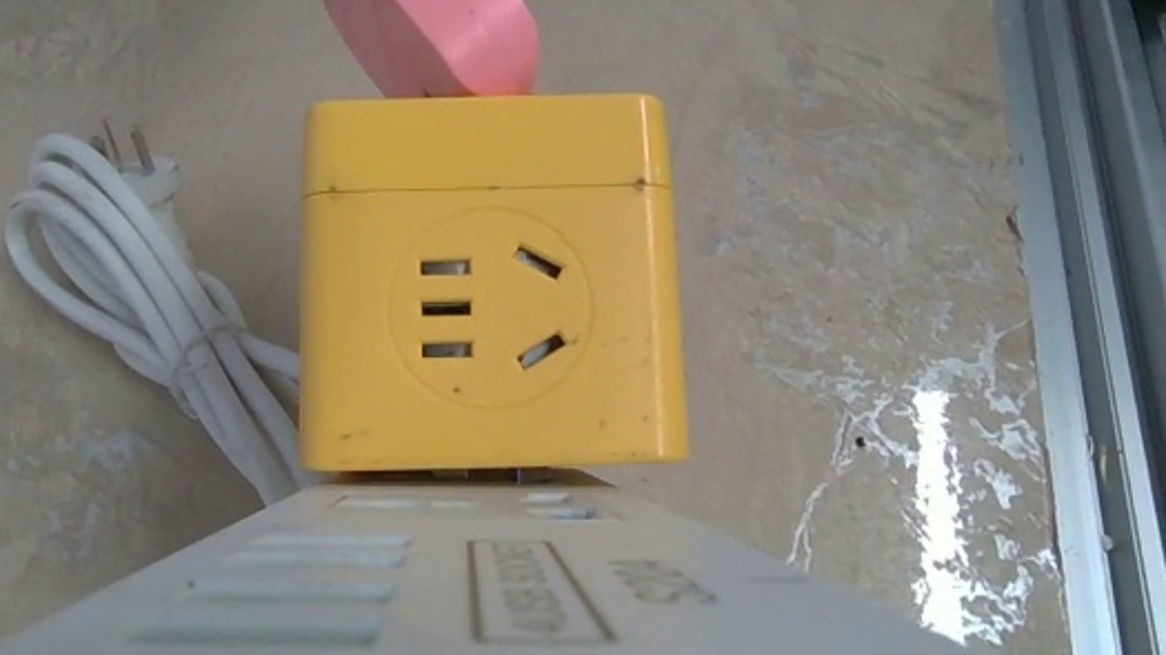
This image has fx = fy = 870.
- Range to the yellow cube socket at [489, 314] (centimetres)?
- 13.1 cm.
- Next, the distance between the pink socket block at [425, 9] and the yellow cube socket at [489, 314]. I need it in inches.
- The distance is about 2.0 in.
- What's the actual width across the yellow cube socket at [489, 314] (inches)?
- My estimate is 2.2 in.
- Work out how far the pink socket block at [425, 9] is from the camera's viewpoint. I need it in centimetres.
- Roughly 13.8 cm.
